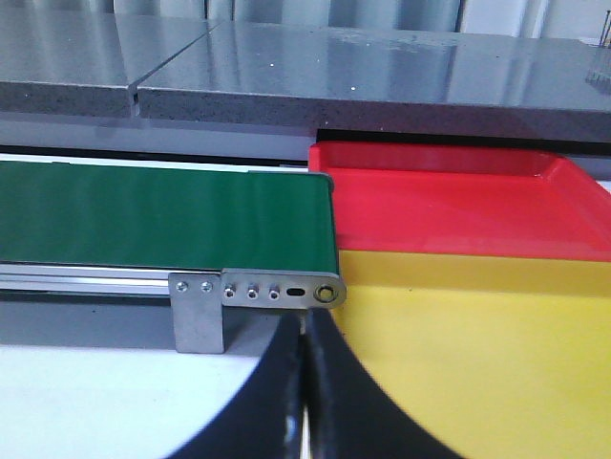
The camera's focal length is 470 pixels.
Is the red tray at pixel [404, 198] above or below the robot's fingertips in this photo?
Above
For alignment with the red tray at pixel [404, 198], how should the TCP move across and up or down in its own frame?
11.2 cm right and 9.9 cm down
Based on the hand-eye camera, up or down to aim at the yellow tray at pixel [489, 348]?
Down
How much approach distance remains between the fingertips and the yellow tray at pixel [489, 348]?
19.2 cm
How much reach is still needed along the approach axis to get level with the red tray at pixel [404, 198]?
42.2 cm
